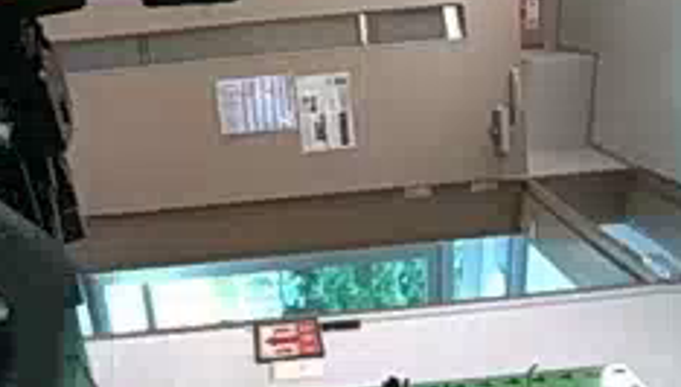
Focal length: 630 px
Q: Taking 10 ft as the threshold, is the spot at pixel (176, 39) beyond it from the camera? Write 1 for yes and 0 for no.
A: 0
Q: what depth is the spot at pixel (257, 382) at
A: 4.5 ft.
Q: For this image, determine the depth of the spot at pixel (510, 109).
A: 8.5 ft.
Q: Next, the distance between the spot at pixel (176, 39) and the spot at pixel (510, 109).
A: 4.5 ft.
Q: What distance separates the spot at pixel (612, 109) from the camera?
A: 9.0 ft.
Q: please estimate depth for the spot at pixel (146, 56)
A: 8.3 ft.
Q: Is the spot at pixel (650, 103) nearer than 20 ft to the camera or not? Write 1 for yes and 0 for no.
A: 1
